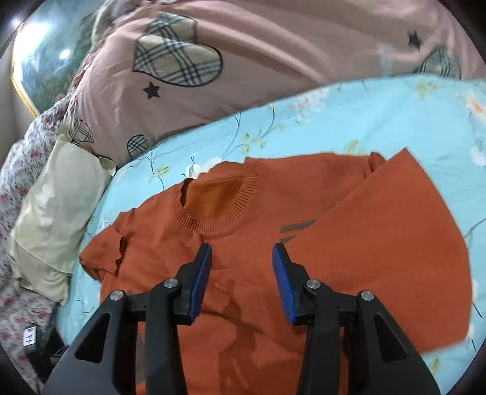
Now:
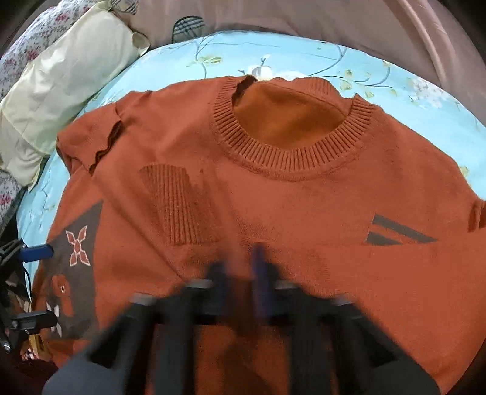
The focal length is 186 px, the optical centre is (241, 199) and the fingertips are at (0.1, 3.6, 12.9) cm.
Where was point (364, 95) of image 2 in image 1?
[258, 149]
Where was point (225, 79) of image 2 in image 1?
[173, 188]
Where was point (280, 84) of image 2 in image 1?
[202, 179]
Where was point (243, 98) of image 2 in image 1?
[186, 198]
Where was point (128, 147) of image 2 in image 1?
[135, 251]
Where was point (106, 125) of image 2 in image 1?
[115, 241]
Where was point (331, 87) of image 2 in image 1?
[230, 164]
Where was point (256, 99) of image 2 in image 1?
[193, 195]
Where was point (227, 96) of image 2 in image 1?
[177, 200]
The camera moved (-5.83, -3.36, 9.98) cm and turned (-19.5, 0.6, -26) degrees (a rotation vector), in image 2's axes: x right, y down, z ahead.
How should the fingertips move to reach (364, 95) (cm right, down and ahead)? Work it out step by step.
Match in image 1: (258, 149)
Lens distortion: too large to triangulate
Estimated depth ≈ 15.3 cm
Right of the camera ≈ 14.1 cm
Down from the camera ≈ -11.9 cm
Offset = (right, down, depth) − fingertips = (14.1, -11.9, 15.3) − (0.1, 3.6, 12.9) = (14.0, -15.5, 2.4) cm
Between the fingers? no
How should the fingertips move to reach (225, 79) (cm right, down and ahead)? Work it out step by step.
Match in image 1: (173, 188)
Lens distortion: significant, but it mostly cancels in the depth
Without the rotation = (173, 188) rotated by (19.5, -0.6, 26) degrees = (191, 88)
Disparity in x = 191 − 225 = -34 px
Pixels from centre = 191 − 241 = -50 px
Depth = (focal length × move right − pixels from centre × move ahead) / disparity = (186 × (-5.83) − (-50) × 9.98) / (-34) = (-1084.38 − (-499)) / (-34) = -585.38 / (-34) = 17.2 cm
Right of the camera ≈ -1.7 cm
Down from the camera ≈ -13.2 cm
Offset = (right, down, depth) − fingertips = (-1.7, -13.2, 17.2) − (0.1, 3.6, 12.9) = (-1.8, -16.8, 4.3) cm
Between the fingers? no
